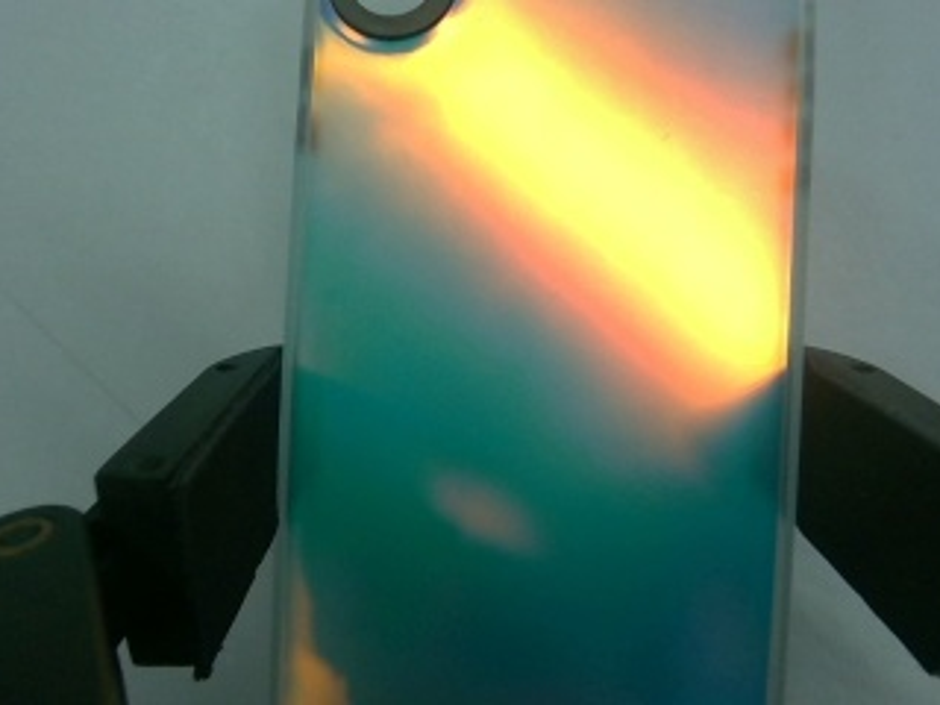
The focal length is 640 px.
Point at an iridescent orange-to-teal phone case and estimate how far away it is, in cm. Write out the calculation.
Location: (539, 345)
Edge pixels: (288, 347), (788, 357)
Size in pixels = √((788 − 288)² + (357 − 347)²) = 500 px
Real size ≈ 6.4 cm
Distance = focal length × real size / size in pixels = 640 × 6.4 / 500 = 8.2 cm
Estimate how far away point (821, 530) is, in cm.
8.2
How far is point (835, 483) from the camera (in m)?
0.079
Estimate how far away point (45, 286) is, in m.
0.136
